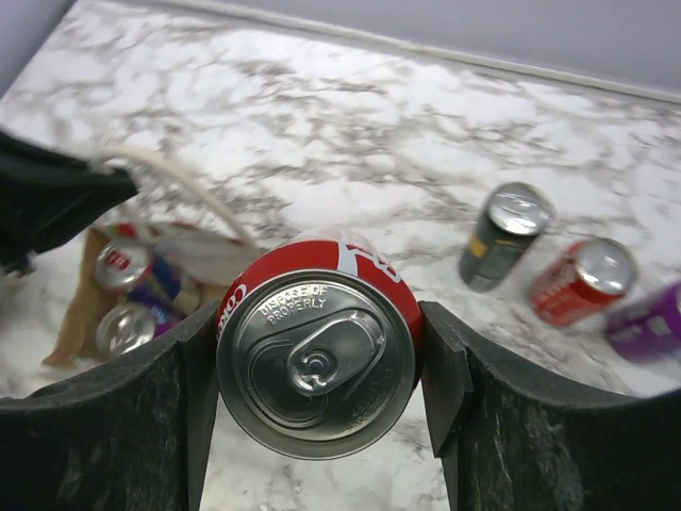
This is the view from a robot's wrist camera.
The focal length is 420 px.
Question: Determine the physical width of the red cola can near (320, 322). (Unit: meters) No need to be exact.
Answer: About 0.06 m.

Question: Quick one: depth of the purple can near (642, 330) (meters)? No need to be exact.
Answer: About 0.40 m.

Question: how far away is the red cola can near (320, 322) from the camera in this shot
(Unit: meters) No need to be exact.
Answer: About 0.11 m.

